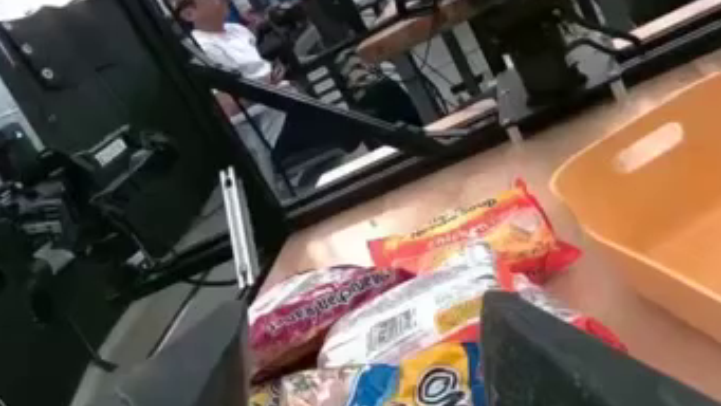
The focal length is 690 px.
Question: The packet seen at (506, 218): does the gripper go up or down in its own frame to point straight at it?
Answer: Down

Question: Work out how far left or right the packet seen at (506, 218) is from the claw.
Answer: Right by 5.5 inches

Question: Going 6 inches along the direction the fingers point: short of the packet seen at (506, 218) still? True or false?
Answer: True

